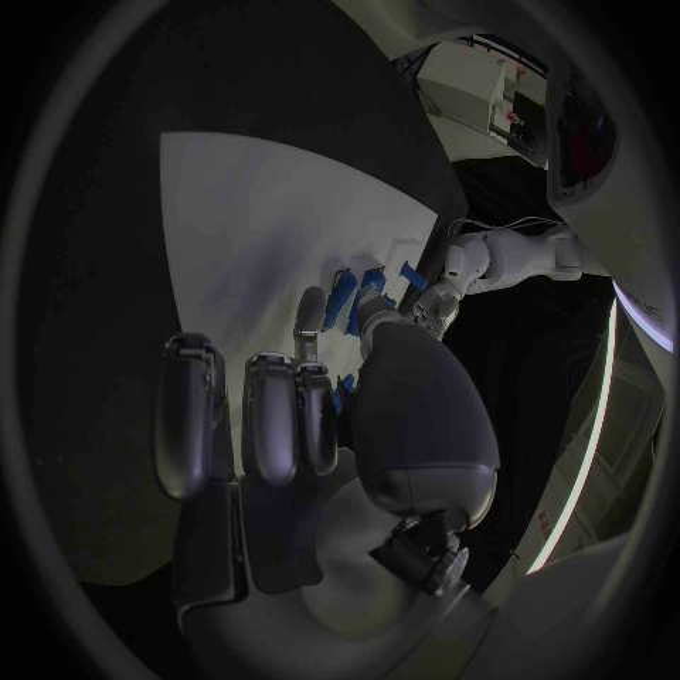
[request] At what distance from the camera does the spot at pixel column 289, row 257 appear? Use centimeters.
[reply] I'd say 12.8 cm.
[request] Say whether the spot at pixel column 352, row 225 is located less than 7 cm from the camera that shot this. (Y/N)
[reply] N
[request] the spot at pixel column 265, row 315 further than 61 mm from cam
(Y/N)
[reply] Y
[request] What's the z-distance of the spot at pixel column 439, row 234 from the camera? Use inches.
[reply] I'd estimate 15.3 in.
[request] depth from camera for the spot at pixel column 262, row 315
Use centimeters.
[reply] 13.6 cm.
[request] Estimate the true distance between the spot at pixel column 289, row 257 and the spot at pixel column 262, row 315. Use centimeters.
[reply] Straight line: 4.0 cm.
